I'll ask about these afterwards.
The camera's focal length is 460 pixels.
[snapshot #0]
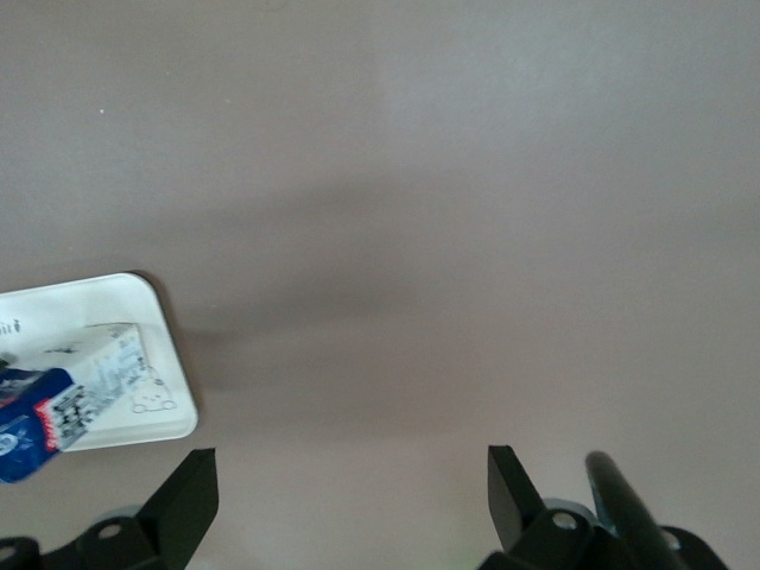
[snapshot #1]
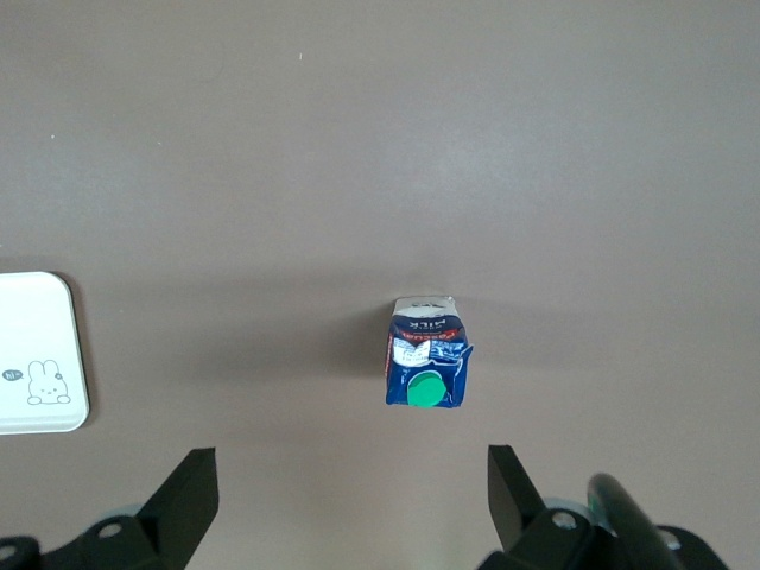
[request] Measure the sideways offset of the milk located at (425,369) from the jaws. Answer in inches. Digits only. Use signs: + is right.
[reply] +2.0
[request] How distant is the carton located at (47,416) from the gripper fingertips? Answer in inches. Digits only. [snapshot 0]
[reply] 15.0
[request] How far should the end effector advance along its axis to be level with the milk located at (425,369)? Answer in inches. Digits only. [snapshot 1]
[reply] 9.1
